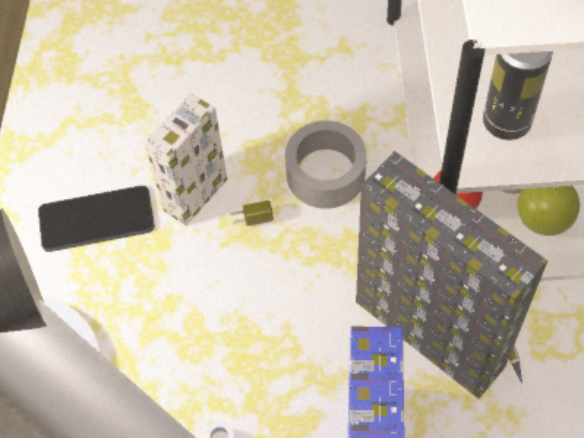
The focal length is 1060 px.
(1) Less than 2 m between the lens and the box at column 442, row 273? Answer in JSON.
Solution: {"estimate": true}
(2) Tell me whether pixel column 106, row 195 is closer to the camera than the can at column 515, row 93. Answer in JSON.
Solution: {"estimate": false}
(3) Given pixel column 3, row 47 and pixel column 420, row 139, return the one farther from the camera. Answer in JSON.
Solution: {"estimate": "pixel column 3, row 47"}
